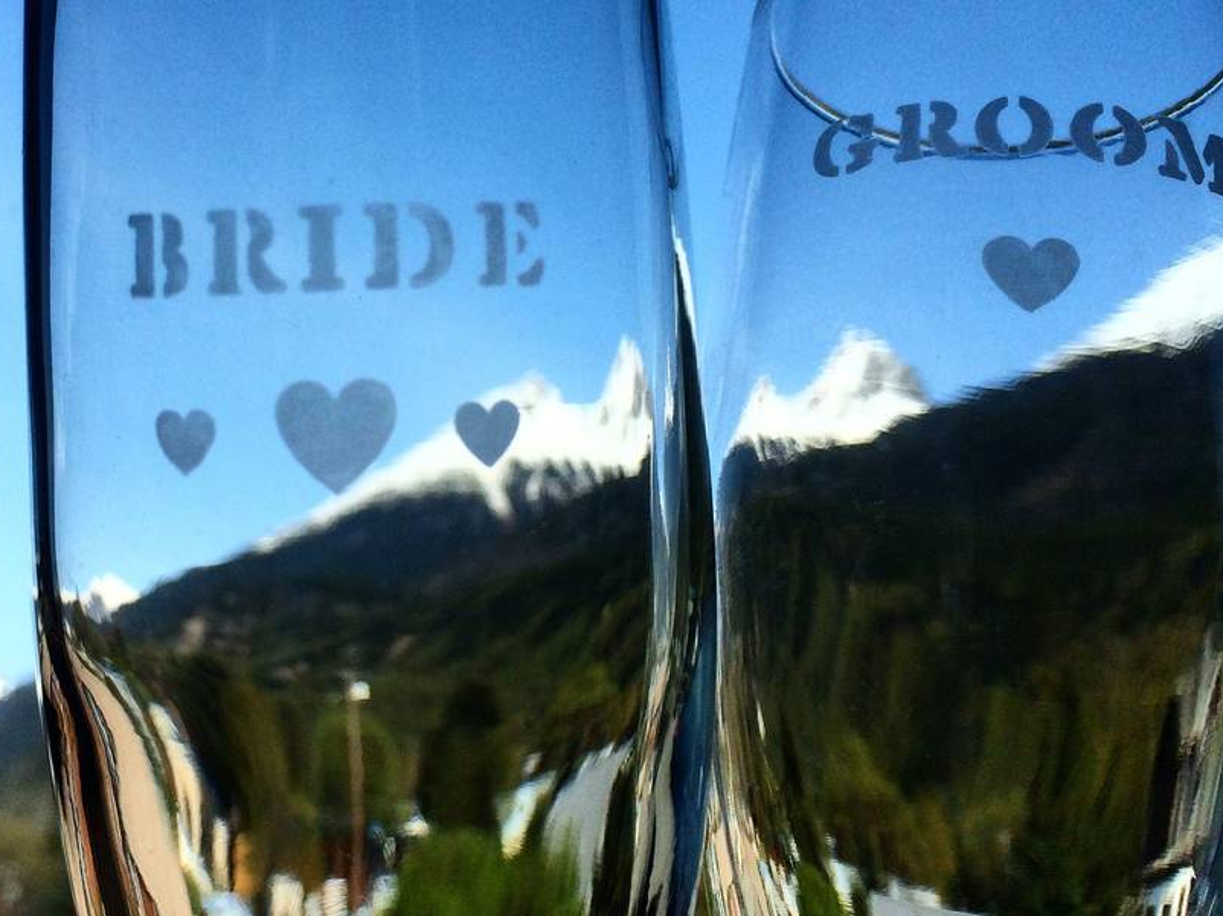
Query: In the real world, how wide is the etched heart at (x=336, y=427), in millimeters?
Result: The etched heart at (x=336, y=427) measures 11 millimeters across.
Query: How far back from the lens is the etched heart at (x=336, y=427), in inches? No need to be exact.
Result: In camera coordinates, the etched heart at (x=336, y=427) has a depth of 9 inches.
